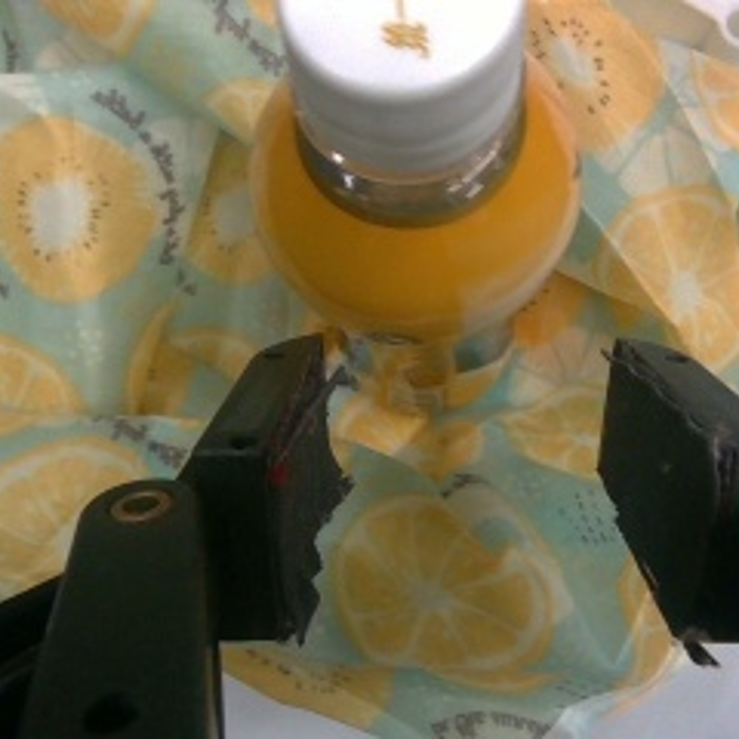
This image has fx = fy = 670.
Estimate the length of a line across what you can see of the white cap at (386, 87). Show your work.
True size ≈ 2.8 cm
Edges: (294, 87), (518, 87)
Size in pixels = 518 - 294 = 224 px
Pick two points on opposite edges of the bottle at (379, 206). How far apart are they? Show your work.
True size ≈ 5.5 cm
Edges: (257, 206), (577, 206)
Size in pixels = 577 - 257 = 320 px
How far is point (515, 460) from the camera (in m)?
0.189
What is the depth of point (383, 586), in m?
0.140
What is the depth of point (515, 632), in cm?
13.4
